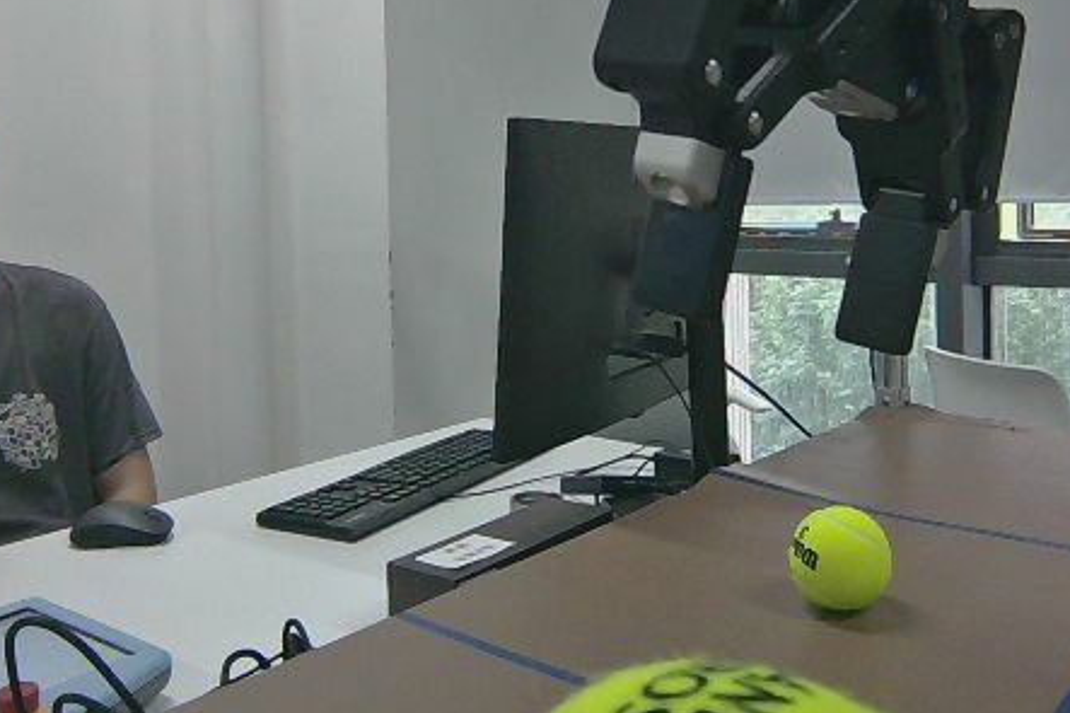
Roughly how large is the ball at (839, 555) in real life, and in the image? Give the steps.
Actual size ≈ 6.8 cm
Opposite edges: (839, 506), (839, 610)
Size in pixels = 610 - 506 = 104 px
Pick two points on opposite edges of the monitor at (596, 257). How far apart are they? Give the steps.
Actual size ≈ 31.7 cm
Opposite edges: (589, 432), (602, 123)
Size in pixels = √((602 - 589)² + (432 - 123)²) = 309 px
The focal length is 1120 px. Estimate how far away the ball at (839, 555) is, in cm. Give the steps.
Depth = focal length × actual size / size in pixels = 1120 × 6.8 / 104 = 73.2 cm
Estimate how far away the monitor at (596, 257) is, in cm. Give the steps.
Depth = focal length × actual size / size in pixels = 1120 × 31.7 / 309 = 114.9 cm
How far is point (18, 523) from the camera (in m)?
1.400
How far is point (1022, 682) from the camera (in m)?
0.645
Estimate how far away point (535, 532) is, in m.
1.039
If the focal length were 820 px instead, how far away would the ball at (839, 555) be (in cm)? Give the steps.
Depth = focal length × actual size / size in pixels = 820 × 6.8 / 104 = 53.6 cm
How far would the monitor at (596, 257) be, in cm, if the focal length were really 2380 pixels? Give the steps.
Depth = focal length × actual size / size in pixels = 2380 × 31.7 / 309 = 244.2 cm
